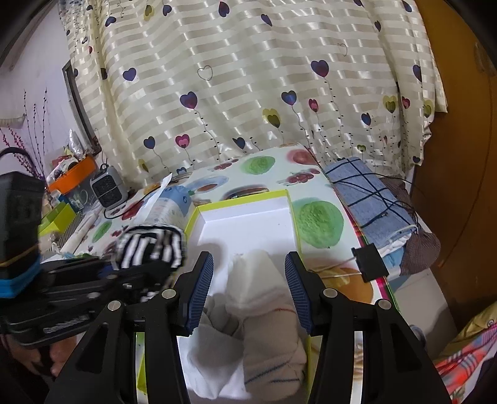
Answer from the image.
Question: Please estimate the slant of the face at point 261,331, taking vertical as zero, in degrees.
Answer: 80°

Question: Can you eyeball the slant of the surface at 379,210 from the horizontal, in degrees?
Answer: 11°

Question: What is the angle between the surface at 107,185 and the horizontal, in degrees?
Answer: 89°

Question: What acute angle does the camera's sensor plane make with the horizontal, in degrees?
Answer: 56°

